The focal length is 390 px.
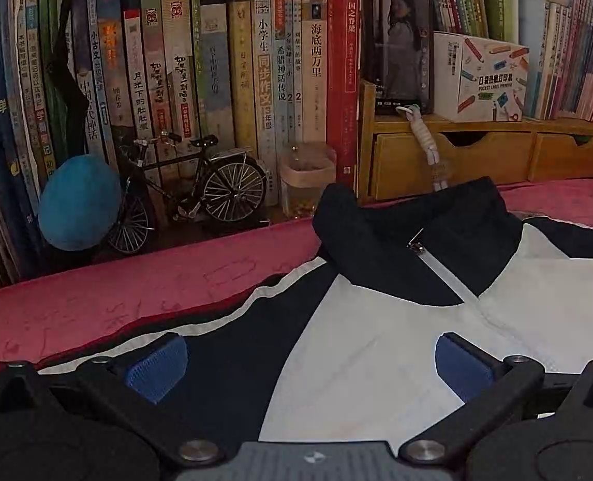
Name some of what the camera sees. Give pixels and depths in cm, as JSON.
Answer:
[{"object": "books", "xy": [186, 63], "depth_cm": 29.9}, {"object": "pink cloth", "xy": [82, 301], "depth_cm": 26.9}, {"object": "jacket", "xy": [367, 353], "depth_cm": 21.9}]

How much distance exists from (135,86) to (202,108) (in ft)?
0.214

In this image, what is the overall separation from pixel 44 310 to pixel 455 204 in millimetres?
356

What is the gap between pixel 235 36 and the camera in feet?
1.021

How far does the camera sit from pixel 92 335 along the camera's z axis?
24.3cm

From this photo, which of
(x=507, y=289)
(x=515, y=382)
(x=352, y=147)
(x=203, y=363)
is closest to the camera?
(x=515, y=382)

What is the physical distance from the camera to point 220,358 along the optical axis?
0.710 ft

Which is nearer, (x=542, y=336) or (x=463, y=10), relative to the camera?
(x=542, y=336)

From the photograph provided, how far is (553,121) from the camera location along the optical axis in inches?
17.16

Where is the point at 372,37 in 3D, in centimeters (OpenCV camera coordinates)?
(7.4, -20.3, 34.3)

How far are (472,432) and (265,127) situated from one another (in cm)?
33.5

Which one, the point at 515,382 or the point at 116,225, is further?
the point at 116,225

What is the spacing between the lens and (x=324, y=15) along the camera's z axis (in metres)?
0.311

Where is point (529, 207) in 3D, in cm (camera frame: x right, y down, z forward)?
(27.4, -4.0, 39.8)

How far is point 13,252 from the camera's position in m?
0.276

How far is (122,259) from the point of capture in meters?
0.314

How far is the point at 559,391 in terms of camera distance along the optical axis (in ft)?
0.244

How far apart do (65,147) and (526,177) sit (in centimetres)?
52.0
